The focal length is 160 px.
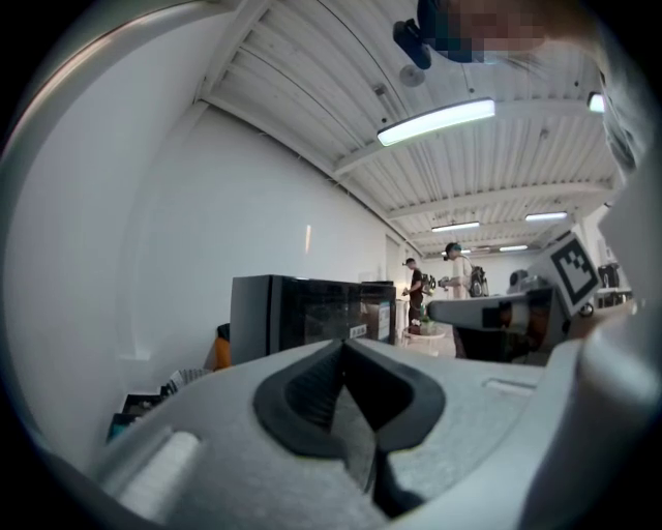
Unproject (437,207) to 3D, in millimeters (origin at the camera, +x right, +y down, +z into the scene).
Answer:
(2102, -1155, 2826)

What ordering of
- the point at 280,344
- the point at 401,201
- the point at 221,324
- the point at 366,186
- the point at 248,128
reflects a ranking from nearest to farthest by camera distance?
the point at 280,344 → the point at 221,324 → the point at 248,128 → the point at 366,186 → the point at 401,201

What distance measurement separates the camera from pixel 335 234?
2.317m

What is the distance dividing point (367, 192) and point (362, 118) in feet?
4.910

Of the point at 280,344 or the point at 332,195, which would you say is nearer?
the point at 280,344

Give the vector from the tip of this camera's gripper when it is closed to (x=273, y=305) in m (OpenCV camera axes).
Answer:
(-0.099, 0.009, 0.104)

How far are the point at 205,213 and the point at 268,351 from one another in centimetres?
145.4

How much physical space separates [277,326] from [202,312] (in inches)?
53.06

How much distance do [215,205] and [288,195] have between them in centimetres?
82.7

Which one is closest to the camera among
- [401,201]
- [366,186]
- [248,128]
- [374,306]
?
[374,306]

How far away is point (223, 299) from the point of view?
1172 mm

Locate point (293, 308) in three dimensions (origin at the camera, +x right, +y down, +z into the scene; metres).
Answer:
(-0.061, 0.066, 0.214)

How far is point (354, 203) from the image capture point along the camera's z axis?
108.63 inches

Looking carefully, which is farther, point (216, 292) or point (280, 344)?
point (216, 292)

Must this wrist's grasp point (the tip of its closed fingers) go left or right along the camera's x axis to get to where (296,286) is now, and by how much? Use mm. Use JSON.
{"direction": "left", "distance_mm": 66}

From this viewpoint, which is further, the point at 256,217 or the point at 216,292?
the point at 256,217

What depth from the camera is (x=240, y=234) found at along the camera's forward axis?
131.9 centimetres

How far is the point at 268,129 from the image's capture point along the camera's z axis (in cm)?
138.7

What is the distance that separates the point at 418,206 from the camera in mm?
3061

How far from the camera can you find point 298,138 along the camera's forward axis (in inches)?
65.28

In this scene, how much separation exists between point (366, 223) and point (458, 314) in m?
3.073

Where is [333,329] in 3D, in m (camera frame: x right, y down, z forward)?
(-0.004, 0.121, 0.270)

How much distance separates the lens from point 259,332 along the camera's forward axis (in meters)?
0.232

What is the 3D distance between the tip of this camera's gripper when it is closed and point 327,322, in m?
0.160

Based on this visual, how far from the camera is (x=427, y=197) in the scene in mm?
2801

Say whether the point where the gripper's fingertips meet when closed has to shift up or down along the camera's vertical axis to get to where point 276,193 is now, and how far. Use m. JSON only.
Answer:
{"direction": "up", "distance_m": 0.845}

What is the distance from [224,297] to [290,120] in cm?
205.9
